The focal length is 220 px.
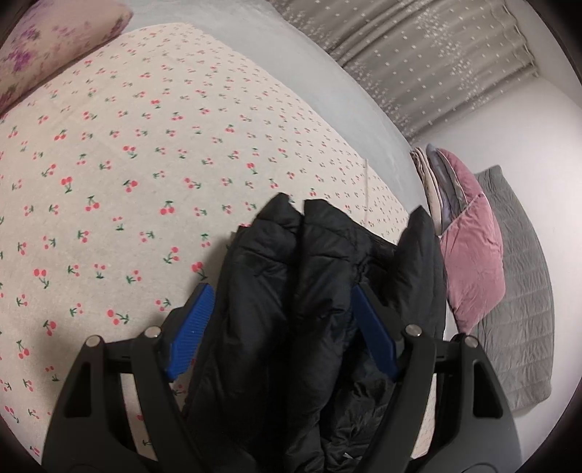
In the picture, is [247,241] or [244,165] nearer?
[247,241]

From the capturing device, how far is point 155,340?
0.06 m

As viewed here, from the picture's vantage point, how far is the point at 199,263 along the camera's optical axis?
0.581 ft

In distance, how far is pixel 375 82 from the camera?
1927 millimetres

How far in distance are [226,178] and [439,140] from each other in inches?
113.90

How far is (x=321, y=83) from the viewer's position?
1.907ft

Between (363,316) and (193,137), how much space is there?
231 mm

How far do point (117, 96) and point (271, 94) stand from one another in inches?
10.54

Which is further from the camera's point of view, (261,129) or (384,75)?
(384,75)

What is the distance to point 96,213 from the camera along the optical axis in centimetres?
13.1

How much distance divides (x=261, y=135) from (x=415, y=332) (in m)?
0.29

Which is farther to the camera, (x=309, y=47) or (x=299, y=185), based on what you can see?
(x=309, y=47)

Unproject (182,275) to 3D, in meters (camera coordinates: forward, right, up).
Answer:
(0.164, -0.080, -0.037)

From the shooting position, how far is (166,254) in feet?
0.53

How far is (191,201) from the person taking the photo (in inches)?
7.58

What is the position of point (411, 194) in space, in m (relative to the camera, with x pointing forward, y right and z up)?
(0.758, 0.504, 0.138)

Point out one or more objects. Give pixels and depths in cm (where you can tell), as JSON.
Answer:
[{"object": "grey quilted blanket", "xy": [523, 320]}, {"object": "floral pillow", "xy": [47, 47]}, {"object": "jacket", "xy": [291, 276]}, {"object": "cherry-print bedsheet", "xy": [120, 174], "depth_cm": 15.3}, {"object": "pink cushion", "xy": [473, 247], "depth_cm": 65.3}]

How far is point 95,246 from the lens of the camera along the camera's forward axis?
12.4 cm
